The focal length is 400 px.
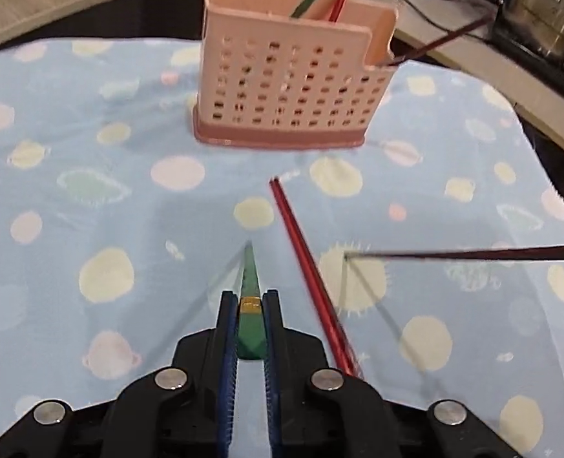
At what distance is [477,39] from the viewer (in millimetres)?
704

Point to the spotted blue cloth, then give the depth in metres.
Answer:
(56, 232), 0.288 metres

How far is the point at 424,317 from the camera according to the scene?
12.55 inches

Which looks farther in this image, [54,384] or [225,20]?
[225,20]

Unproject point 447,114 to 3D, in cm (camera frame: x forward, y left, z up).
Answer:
(48.6, -22.5, 15.0)

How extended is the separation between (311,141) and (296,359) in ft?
1.119

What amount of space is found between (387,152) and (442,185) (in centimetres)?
7.1

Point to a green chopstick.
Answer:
(250, 274)

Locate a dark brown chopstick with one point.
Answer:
(463,256)

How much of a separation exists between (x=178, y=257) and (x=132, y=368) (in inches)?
3.80

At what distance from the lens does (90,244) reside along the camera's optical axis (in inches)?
11.43

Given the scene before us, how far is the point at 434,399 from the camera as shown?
27.7cm

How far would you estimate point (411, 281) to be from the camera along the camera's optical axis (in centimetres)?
33.7

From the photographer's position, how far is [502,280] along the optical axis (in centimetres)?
35.2

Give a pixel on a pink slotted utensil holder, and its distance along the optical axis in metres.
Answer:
[289, 90], 0.342 metres

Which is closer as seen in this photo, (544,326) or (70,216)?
(70,216)

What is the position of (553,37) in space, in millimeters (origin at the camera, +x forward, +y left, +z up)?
(607, -572, 375)

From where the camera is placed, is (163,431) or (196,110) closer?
(163,431)

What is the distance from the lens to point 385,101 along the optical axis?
0.481 metres

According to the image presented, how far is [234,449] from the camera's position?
9.14 inches

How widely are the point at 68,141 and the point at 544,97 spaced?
79.6cm
